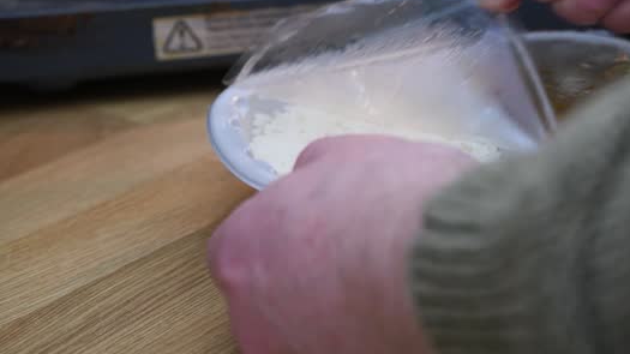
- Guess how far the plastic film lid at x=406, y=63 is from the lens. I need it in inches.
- roughly 23.2 in
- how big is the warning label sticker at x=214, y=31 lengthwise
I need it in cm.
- roughly 7.9 cm
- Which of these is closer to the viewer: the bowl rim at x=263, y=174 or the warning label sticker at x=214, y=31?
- the bowl rim
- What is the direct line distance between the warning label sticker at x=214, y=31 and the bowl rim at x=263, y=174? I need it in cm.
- roughly 16.2 cm
